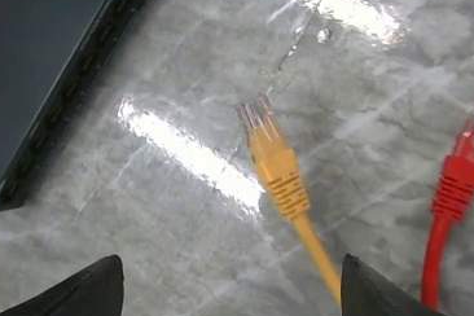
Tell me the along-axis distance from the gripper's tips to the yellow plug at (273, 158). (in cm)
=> 4.3 centimetres
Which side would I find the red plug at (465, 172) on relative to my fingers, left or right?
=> Right
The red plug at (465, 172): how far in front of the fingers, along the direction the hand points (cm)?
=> 4.2 centimetres
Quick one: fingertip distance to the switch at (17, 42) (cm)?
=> 13.9 centimetres
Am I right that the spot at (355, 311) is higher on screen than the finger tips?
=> No
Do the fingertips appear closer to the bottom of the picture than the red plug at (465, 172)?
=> Yes
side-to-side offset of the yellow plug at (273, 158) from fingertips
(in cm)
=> Right: 1.4 centimetres
